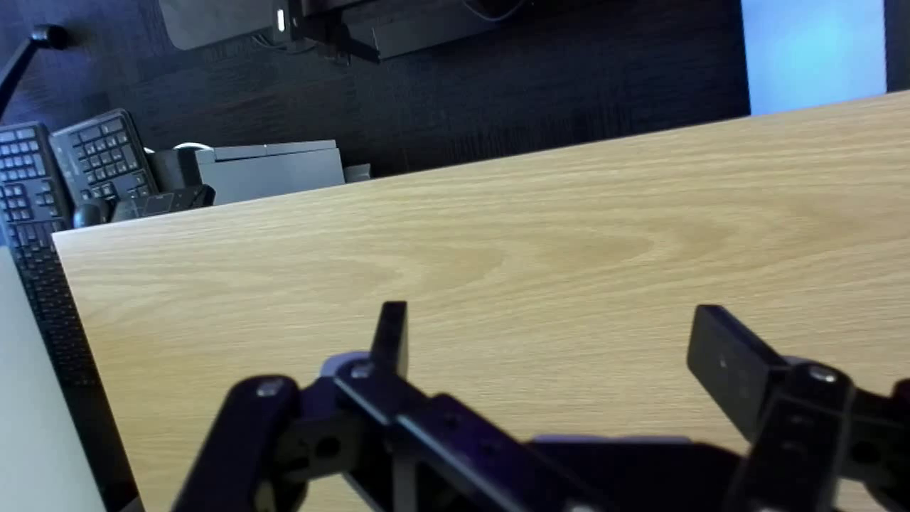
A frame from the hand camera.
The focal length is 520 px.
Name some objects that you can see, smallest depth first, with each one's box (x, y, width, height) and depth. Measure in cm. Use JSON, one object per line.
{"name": "black computer mouse", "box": [73, 199, 38, 29], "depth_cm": 76.2}
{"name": "black keyboard", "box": [50, 110, 108, 94], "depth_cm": 77.2}
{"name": "black keyboard", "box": [0, 123, 100, 264], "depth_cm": 82.2}

